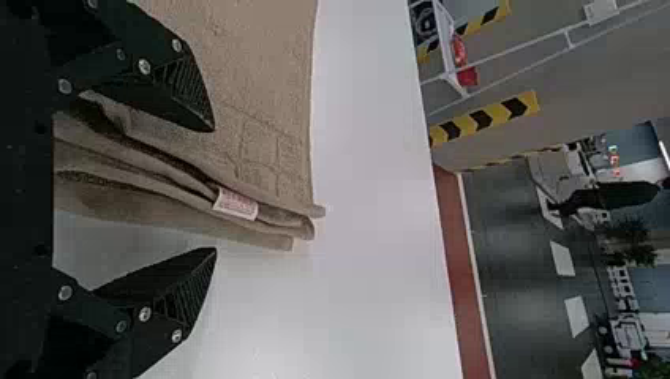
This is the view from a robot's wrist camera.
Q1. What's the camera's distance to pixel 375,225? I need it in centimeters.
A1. approximately 35 cm

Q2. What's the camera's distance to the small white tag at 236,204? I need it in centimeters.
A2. approximately 22 cm

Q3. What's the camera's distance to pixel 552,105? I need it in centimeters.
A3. approximately 186 cm

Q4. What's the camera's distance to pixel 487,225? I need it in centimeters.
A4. approximately 341 cm

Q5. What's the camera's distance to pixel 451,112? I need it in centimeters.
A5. approximately 213 cm

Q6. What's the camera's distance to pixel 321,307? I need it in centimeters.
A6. approximately 27 cm

